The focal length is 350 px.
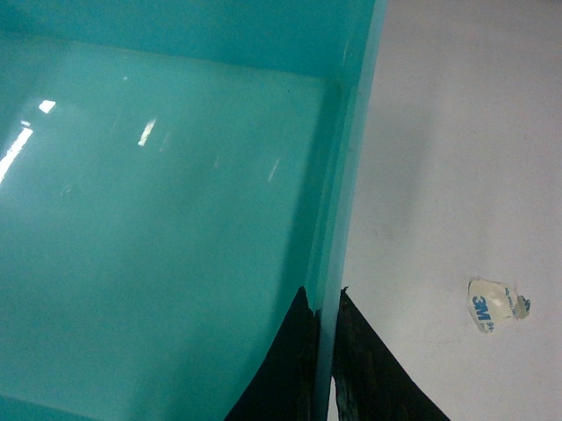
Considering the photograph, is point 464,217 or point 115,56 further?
point 115,56

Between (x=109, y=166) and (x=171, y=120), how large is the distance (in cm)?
4.8

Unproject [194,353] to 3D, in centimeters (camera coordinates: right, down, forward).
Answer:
(-4.8, 7.0, 18.1)

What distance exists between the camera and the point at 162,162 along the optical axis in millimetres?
217

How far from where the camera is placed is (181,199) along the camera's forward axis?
0.209 meters

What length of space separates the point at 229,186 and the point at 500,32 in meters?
0.224

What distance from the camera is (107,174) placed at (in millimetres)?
214

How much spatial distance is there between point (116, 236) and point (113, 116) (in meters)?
0.083

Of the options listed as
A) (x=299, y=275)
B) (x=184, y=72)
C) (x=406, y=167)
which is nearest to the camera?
(x=299, y=275)

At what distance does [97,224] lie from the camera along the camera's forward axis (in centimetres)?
20.4

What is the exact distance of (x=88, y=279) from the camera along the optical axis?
0.636 feet

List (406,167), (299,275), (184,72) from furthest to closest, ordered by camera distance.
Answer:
1. (184,72)
2. (406,167)
3. (299,275)

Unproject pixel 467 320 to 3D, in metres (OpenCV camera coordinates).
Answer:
(0.093, 0.053, 0.181)

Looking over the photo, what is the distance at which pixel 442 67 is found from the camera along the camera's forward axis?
239 millimetres

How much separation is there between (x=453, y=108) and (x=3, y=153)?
0.948 feet

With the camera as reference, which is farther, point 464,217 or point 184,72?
point 184,72

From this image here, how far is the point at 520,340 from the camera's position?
0.584ft

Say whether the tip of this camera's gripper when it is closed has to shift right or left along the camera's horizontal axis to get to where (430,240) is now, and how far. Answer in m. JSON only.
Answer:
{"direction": "right", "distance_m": 0.071}

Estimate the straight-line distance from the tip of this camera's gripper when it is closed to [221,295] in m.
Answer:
0.101

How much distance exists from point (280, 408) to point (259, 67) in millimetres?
222

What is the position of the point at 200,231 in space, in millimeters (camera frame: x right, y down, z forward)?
(-50, 8, 202)

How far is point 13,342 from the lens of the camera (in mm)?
184

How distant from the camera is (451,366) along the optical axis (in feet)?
0.569

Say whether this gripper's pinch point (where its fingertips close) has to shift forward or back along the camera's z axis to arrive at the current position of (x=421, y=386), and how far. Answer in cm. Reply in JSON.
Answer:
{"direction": "forward", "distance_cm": 6.9}

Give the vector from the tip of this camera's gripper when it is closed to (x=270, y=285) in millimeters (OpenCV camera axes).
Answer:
(-18, 14, 90)

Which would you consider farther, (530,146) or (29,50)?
(29,50)

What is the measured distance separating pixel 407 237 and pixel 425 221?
0.048 feet
